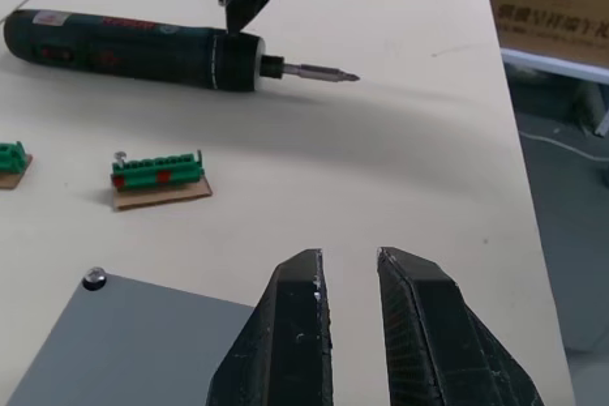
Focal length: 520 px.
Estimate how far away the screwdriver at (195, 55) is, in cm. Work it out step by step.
Physical size: about 22.8 cm
Edges: (5, 29), (357, 78)
Apparent size = sqrt((357 - 5)^2 + (78 - 29)^2) = 355 px
Depth = focal length * physical size / apparent size = 520 * 22.8 / 355 = 33.4 cm
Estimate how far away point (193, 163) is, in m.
0.274
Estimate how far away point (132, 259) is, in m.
0.248
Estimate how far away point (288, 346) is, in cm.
6.5
